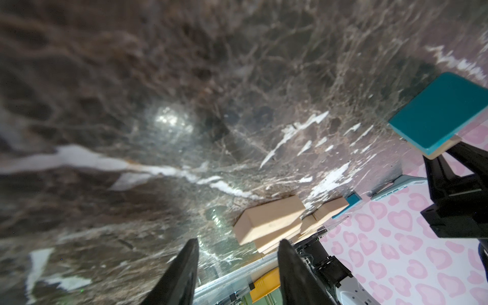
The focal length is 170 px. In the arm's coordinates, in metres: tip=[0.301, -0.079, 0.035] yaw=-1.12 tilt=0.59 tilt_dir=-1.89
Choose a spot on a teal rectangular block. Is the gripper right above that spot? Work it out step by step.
Teal rectangular block: at (441, 110)
Spot straight below the gripper: (222, 209)
Offset right in the image: about 0.149 m
Offset up in the image: about 0.037 m
Image right, in the arm's axes = (cos(yaw), sin(yaw)) = (cos(-1.12), sin(-1.12)) = (0.436, -0.900)
Image up, in the arm's axes = (-sin(yaw), cos(yaw)) = (0.900, 0.436)
Move = offset right * image right + offset up * image up = 0.149 * (0.436, -0.900) + 0.037 * (0.900, 0.436) = (0.098, -0.118) m
Target = tip + move = (0.301, -0.079) + (0.098, -0.118) = (0.399, -0.197) m
Distance to move = sqrt(0.098^2 + (-0.118)^2) = 0.153 m
Lined up (within 0.02 m)? 0.153 >= 0.02, so no
